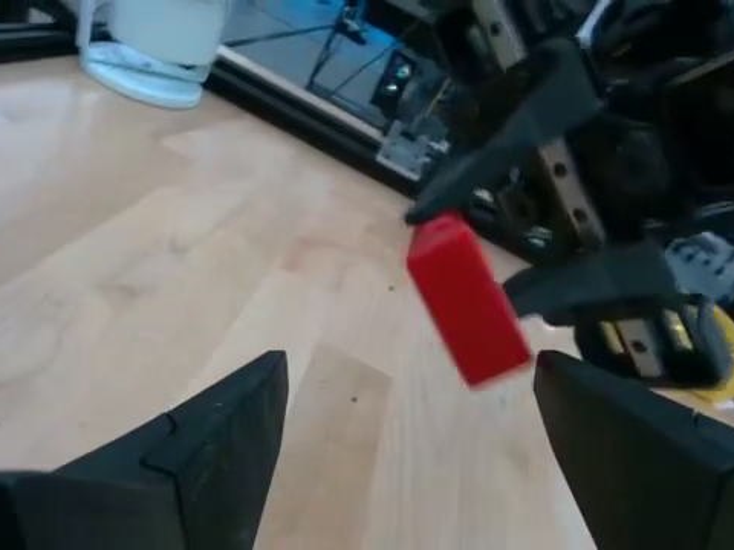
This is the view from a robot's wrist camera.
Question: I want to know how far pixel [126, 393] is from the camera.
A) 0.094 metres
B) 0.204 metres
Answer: B)

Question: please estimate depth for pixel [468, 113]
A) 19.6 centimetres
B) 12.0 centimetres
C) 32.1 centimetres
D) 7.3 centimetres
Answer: A)

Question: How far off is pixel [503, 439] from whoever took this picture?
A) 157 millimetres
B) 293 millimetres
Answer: B)

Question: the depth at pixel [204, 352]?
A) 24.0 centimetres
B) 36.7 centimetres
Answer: A)

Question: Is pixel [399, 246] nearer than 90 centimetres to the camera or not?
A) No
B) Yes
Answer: B)

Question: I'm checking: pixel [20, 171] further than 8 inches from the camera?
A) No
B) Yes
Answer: B)

